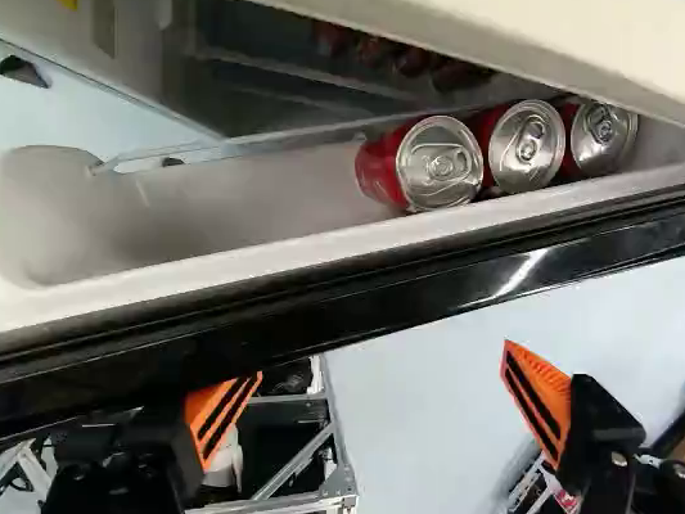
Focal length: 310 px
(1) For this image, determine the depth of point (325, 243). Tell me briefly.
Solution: Roughly 14.5 cm.
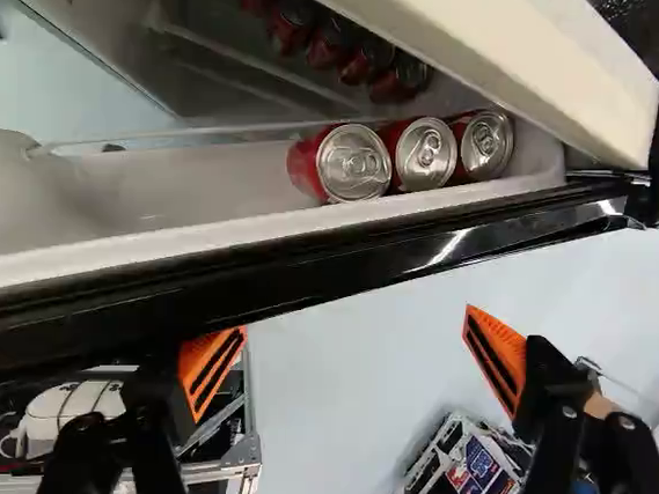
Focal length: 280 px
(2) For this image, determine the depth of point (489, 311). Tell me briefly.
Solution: Roughly 135.0 cm.
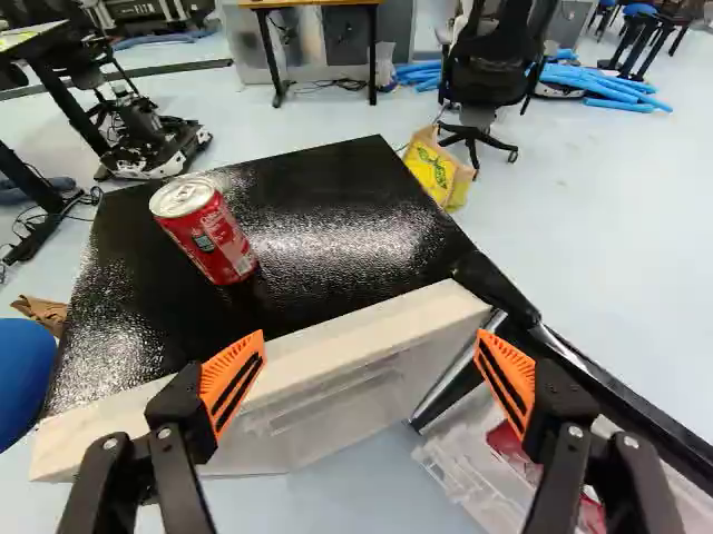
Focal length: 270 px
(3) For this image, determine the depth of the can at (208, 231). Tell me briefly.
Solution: Roughly 24.0 cm.
